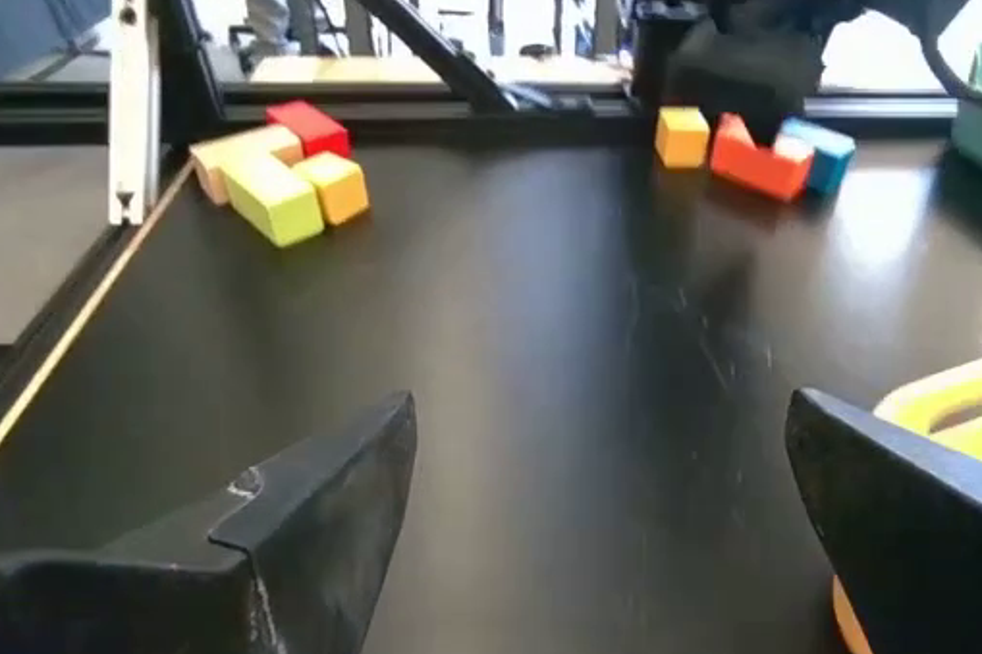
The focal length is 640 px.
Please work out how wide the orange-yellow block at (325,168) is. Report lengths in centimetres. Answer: 3.0 cm, roughly.
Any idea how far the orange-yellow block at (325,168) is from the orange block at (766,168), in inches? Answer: approx 11.5 in
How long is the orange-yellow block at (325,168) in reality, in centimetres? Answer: Roughly 4.6 cm.
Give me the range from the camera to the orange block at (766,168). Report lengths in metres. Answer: 0.438 m from the camera.
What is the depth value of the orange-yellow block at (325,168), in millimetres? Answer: The orange-yellow block at (325,168) sits about 387 mm away.
